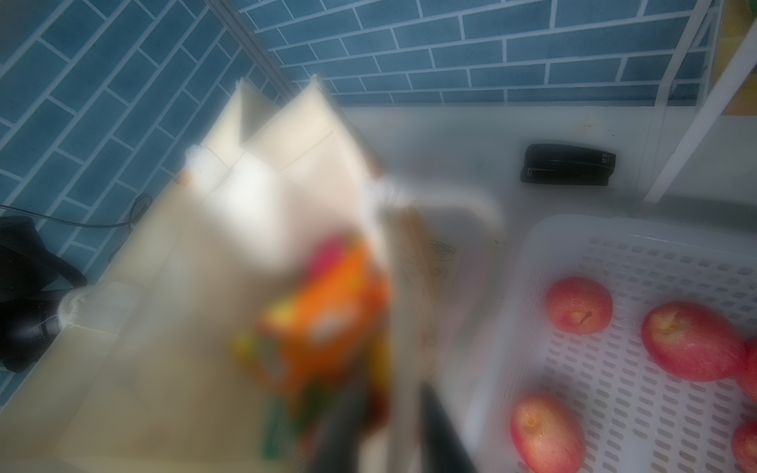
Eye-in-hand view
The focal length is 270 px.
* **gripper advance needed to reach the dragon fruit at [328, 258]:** 0.19 m
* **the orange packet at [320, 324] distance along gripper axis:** 0.11 m
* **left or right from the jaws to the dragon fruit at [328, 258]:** left
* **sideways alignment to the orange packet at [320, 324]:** left 0.05 m
